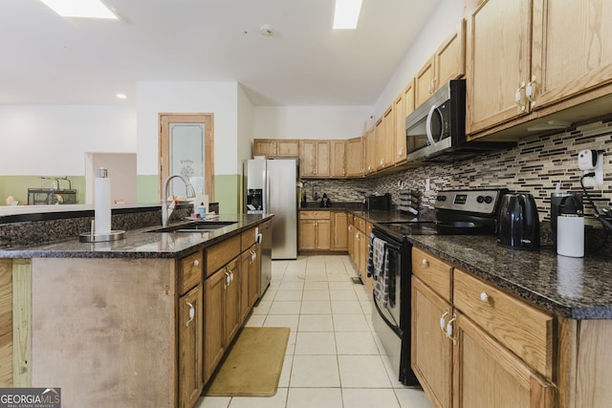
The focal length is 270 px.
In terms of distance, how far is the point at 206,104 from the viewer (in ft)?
14.0

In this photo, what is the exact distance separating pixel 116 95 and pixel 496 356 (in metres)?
6.10

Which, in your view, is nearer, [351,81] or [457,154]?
[457,154]

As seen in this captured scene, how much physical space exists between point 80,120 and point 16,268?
571cm

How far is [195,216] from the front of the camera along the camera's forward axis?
276 cm

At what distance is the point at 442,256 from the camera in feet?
3.76

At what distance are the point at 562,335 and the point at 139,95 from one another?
17.1 ft

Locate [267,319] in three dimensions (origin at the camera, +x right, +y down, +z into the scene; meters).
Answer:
(-0.35, 1.03, 2.43)

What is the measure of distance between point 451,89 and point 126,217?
2.24 meters

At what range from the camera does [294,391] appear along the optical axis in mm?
1551

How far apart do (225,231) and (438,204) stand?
169 centimetres

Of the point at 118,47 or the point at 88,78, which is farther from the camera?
the point at 88,78

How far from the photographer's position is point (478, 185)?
2004 millimetres

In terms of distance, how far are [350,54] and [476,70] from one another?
88.5 inches

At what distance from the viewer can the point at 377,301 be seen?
2.03 metres

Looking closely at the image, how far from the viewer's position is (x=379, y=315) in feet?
6.57

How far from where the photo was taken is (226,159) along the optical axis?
4.30 meters

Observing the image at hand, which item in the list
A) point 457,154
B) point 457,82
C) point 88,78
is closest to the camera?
point 457,82

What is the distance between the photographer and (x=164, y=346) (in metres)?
1.13

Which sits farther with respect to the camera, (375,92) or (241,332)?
(375,92)

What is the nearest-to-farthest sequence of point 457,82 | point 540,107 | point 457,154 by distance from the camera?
point 540,107
point 457,82
point 457,154

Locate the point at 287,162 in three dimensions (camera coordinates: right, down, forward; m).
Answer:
(-0.32, -0.70, 4.60)

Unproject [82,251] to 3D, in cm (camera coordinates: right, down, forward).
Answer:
(-91, 19, 111)
